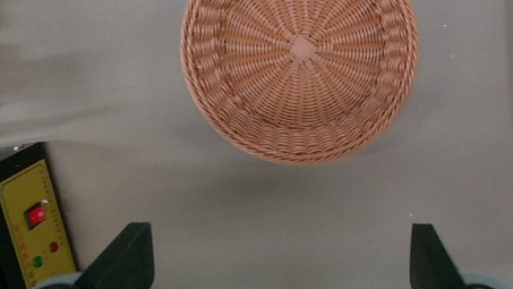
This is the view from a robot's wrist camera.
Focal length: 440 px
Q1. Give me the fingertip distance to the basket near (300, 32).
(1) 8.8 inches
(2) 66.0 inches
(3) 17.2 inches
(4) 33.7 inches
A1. 3

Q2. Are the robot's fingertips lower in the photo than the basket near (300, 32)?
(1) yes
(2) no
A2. 1

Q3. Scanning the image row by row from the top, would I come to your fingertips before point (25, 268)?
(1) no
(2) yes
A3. 2

